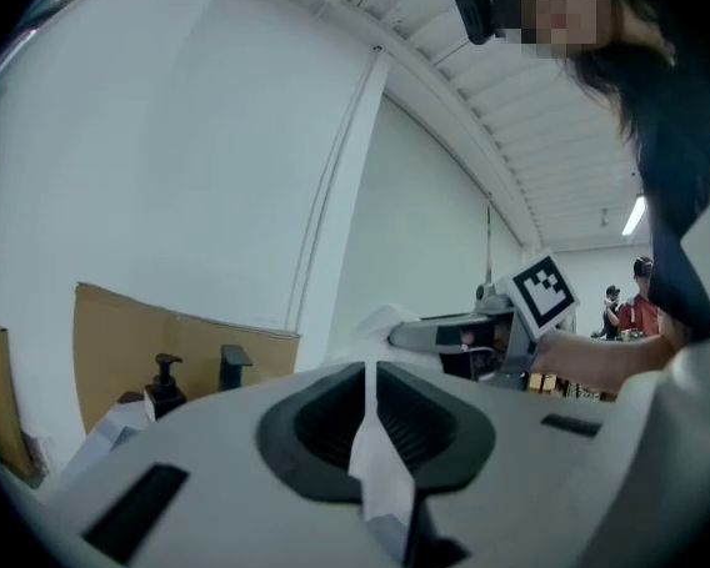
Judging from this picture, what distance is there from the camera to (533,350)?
122mm

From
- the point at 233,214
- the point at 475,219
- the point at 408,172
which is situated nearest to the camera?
the point at 233,214

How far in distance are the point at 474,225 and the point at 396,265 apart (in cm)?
113.1

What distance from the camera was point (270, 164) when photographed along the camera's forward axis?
18.16 inches

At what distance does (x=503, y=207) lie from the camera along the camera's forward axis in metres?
1.844

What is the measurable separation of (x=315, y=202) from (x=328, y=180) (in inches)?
3.70

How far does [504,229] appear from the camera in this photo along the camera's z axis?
201.5cm

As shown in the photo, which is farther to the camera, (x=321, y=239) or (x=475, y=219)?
(x=475, y=219)

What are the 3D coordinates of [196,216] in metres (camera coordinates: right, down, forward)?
(-0.388, -0.157, 0.372)

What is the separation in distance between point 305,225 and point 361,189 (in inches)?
18.23

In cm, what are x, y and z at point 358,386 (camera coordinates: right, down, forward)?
(0.1, 5.6, 9.7)

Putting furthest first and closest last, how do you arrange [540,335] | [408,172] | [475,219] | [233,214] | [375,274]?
[475,219]
[408,172]
[375,274]
[233,214]
[540,335]

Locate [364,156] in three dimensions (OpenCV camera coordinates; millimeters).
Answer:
(28, -466, 602)

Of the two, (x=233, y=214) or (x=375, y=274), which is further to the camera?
(x=375, y=274)

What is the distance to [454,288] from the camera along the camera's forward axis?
1.290 meters

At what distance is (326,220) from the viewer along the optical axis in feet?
1.745

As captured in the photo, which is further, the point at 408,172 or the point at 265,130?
the point at 408,172

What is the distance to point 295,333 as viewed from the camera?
0.479 m

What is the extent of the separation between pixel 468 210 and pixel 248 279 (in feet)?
5.716

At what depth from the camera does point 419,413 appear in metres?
0.067

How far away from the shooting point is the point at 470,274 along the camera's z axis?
1.441 meters

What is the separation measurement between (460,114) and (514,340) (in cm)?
179.7

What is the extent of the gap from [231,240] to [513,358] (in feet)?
1.834
